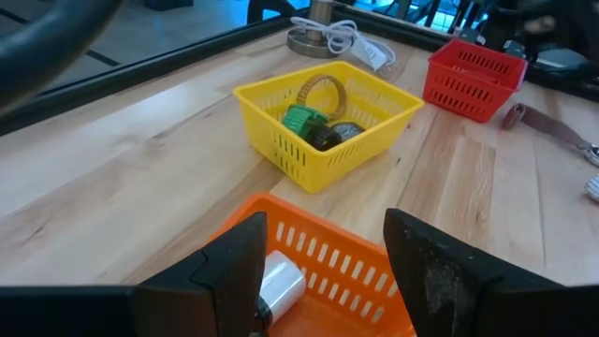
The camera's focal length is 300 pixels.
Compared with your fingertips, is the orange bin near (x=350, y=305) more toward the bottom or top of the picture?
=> Bottom
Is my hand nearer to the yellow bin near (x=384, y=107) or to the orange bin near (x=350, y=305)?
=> The orange bin
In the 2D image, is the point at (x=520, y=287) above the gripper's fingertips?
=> No
